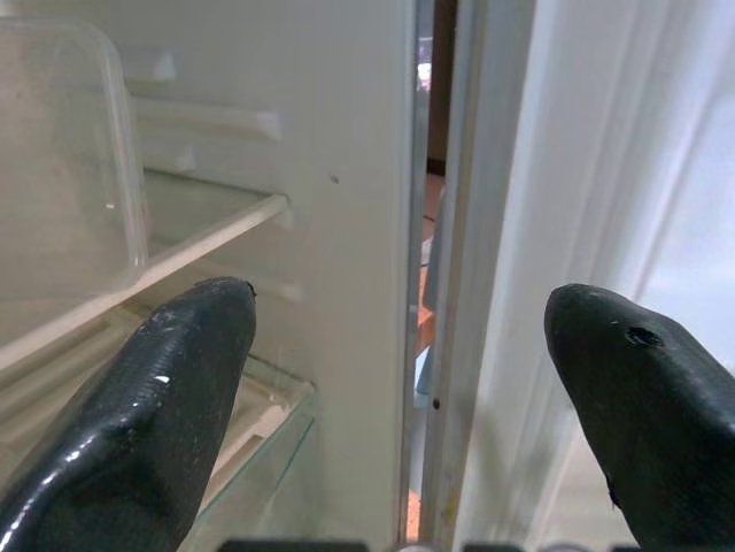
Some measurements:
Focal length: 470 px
Q: What's the range from the camera to the surface at (192,421)? Roughly is fine.
A: 0.07 m
Q: What is the distance between the camera and the surface at (588,355)? Roughly is fine.
A: 0.09 m
Q: I'm wondering how far the surface at (155,66) is from the surface at (192,421). Roughly is fine.
A: 0.31 m
Q: In this image, is the surface at (415,401) over 0.92 m away from the camera? (Y/N)
A: N
Q: Depth of the surface at (326,160) from the viewer? Roughly is fine.
A: 0.29 m
Q: Measure the surface at (664,89) to the surface at (391,153), straight line. Roughly is fine.
A: 0.14 m
